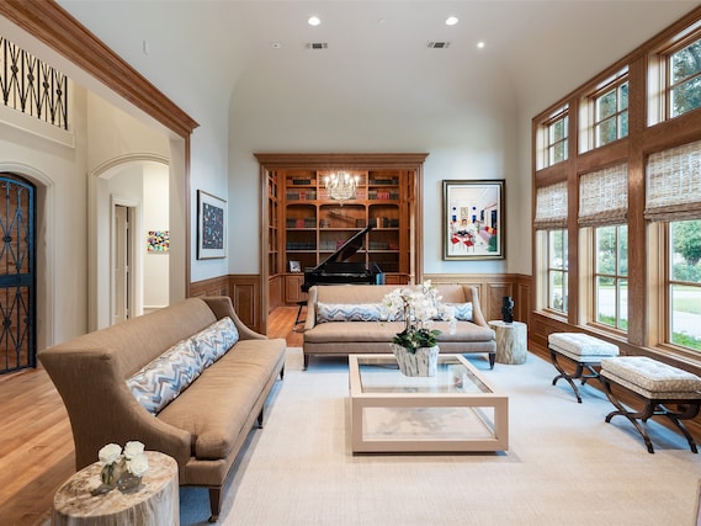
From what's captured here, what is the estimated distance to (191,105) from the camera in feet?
15.2

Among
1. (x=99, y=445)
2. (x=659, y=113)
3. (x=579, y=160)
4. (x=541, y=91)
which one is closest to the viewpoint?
(x=99, y=445)

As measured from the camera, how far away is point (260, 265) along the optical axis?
6216 mm

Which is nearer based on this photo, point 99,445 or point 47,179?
point 99,445

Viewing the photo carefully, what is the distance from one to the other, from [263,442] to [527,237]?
4.78 m

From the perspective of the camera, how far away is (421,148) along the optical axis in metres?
6.17

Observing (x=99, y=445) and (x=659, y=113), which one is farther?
(x=659, y=113)

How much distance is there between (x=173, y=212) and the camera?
14.6ft

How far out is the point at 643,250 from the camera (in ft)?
11.6

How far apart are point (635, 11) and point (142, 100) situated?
4.42 m

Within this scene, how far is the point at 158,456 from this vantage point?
1733 mm

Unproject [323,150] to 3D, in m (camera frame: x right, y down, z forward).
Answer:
(-0.41, -1.72, 6.15)

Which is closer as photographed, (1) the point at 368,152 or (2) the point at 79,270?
(2) the point at 79,270

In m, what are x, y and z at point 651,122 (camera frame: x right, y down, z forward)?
(2.64, -1.23, 3.48)

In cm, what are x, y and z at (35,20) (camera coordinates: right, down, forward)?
(-176, -136, 228)

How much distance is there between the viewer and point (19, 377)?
429cm

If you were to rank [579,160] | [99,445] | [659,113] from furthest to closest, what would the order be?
[579,160] > [659,113] > [99,445]

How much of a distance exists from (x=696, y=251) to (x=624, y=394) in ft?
4.69

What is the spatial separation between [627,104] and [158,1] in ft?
14.6

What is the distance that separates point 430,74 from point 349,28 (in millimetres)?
1498

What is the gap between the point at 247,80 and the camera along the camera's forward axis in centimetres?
595

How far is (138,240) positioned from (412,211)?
5138mm

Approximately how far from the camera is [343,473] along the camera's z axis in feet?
7.78
